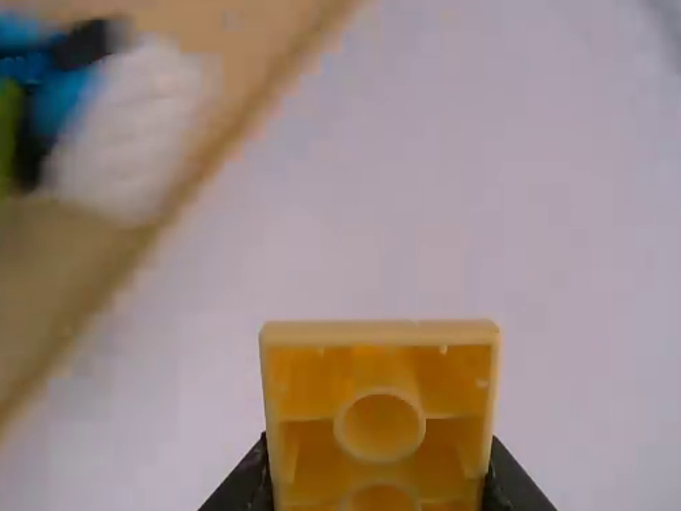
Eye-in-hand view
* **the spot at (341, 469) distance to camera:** 7.1 cm
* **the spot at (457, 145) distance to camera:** 30.4 cm
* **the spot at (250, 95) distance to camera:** 23.7 cm
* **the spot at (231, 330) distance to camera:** 22.4 cm
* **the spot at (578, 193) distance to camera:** 36.2 cm
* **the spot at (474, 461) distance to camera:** 7.6 cm
